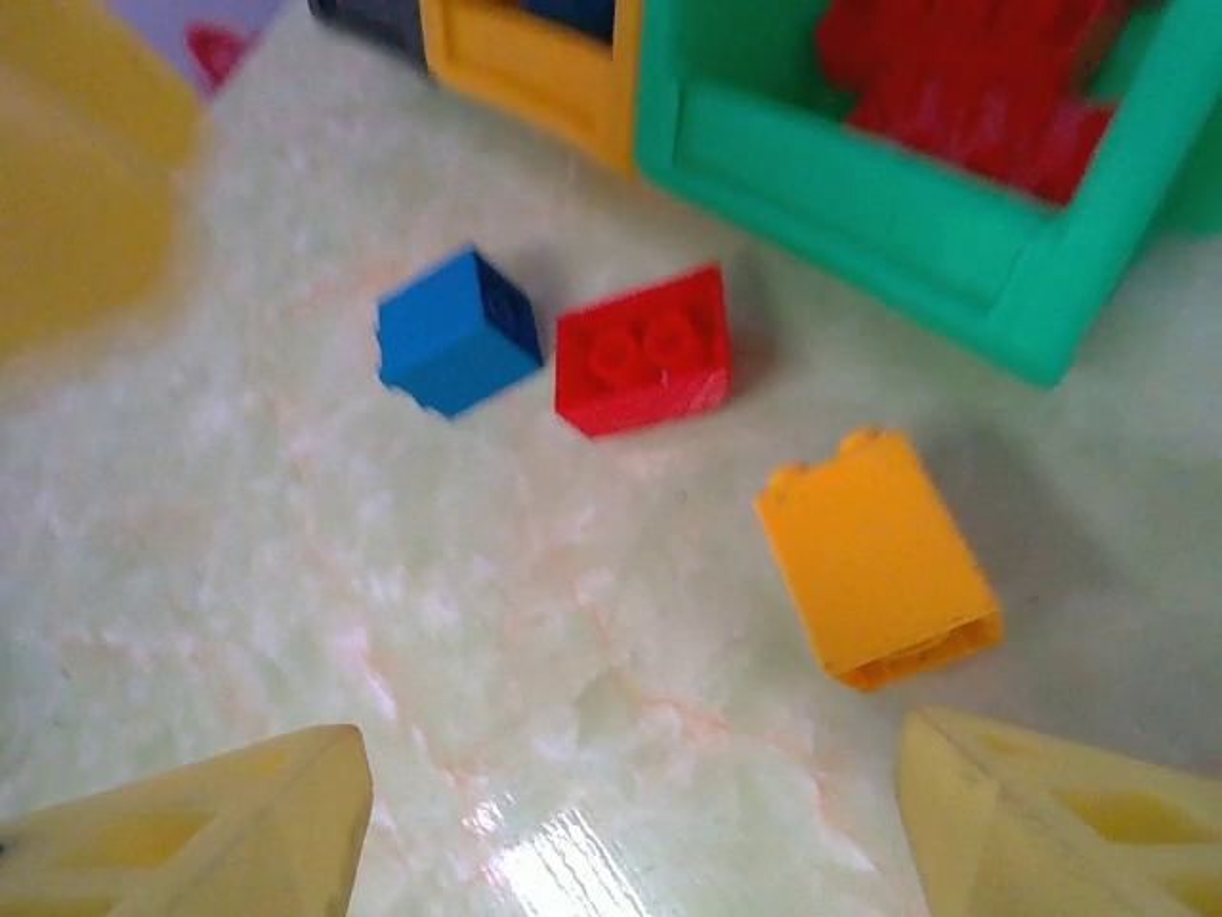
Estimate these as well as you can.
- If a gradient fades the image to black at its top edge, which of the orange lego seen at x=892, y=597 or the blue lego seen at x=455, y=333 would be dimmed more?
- The blue lego.
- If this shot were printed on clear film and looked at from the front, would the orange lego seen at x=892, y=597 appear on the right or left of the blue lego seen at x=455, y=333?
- Right.
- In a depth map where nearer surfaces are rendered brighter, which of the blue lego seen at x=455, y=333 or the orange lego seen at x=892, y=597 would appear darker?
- The blue lego.
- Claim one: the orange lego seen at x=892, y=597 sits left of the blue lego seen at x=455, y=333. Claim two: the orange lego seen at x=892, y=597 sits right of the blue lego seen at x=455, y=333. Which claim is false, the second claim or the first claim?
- The first claim.
